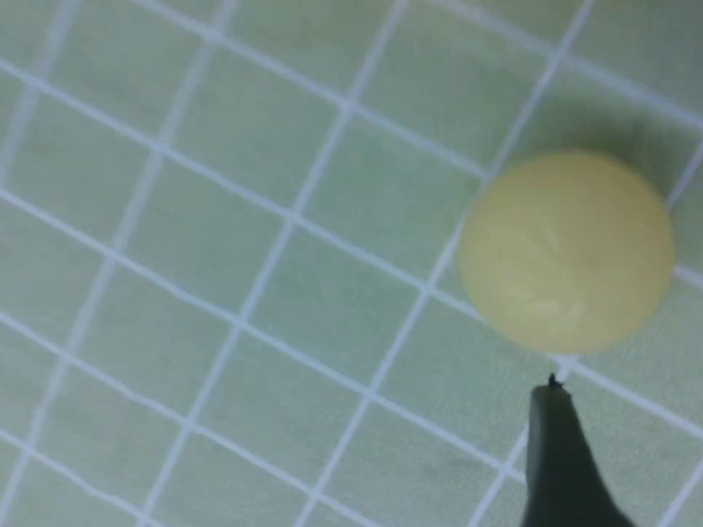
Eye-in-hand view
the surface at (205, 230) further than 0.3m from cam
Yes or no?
no
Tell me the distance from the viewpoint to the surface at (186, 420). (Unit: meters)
0.226
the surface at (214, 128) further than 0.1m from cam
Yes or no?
yes
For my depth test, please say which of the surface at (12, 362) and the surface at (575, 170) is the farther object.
surface at (12, 362)
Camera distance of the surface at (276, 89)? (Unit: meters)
0.207
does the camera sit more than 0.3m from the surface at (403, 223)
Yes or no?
no
